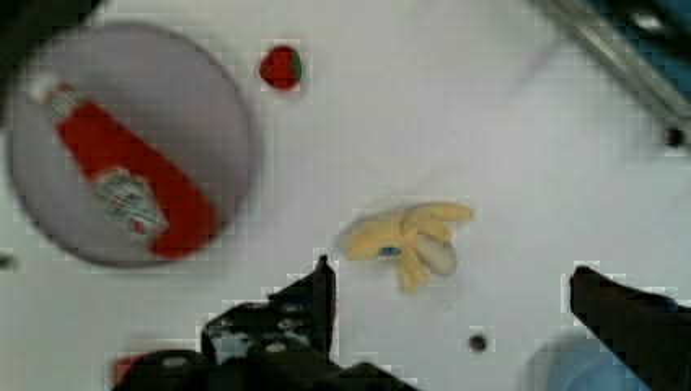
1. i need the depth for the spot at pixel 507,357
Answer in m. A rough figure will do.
0.49 m
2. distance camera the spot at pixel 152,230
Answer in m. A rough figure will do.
0.46 m
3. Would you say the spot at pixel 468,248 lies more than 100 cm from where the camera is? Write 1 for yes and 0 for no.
0
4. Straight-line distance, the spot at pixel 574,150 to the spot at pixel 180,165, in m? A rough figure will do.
0.39 m
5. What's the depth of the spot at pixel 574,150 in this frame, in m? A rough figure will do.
0.51 m
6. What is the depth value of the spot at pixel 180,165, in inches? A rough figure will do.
19 in
